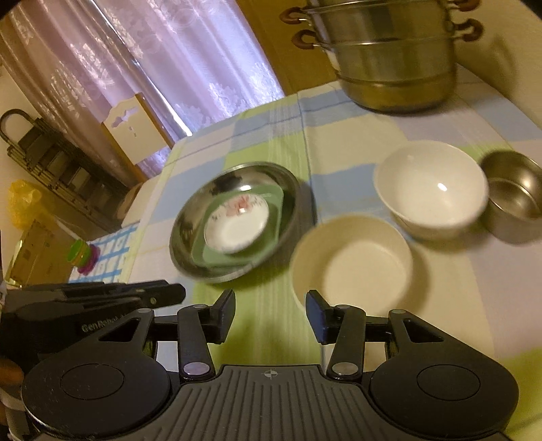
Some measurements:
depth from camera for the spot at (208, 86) 134.8cm
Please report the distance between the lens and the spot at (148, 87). 128.0cm
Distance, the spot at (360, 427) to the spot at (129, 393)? 5.0cm
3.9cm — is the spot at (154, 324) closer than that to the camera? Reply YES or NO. NO
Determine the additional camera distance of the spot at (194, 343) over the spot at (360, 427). 3.2cm
